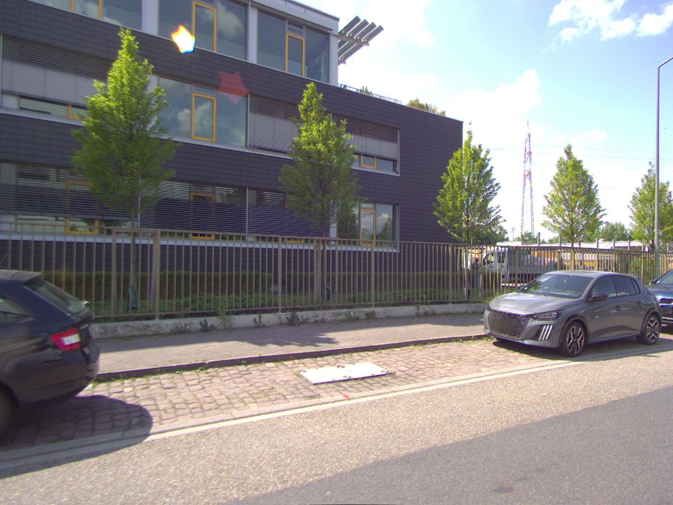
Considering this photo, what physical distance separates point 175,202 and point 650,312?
15.2m

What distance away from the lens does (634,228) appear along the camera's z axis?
1729 cm

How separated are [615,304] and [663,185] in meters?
13.5

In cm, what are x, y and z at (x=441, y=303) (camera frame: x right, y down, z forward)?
(290, 135, 1130)

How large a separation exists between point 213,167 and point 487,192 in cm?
1050

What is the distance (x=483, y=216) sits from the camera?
1362 cm

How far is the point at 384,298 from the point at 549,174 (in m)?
9.36

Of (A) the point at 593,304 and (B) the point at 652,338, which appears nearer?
(A) the point at 593,304

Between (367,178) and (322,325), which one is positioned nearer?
(322,325)

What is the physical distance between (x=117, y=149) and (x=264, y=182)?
925 cm

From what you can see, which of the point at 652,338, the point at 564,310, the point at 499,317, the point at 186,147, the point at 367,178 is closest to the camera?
the point at 564,310

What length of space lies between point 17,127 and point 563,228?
1912 cm

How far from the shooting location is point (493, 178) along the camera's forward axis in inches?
538

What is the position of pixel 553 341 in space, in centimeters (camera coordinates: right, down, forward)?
(377, 149, 701)

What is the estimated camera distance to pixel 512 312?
733 cm

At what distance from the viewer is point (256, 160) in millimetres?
17643

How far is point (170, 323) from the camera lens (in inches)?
315

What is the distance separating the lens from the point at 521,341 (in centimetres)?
798

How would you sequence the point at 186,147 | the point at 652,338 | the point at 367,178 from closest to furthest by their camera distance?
the point at 652,338 → the point at 186,147 → the point at 367,178

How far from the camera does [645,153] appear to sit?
1412 centimetres

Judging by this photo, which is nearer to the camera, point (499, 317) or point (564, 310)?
point (564, 310)

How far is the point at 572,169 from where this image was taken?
49.0 ft

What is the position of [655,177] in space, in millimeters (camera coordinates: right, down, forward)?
(13666, -3087, 17147)
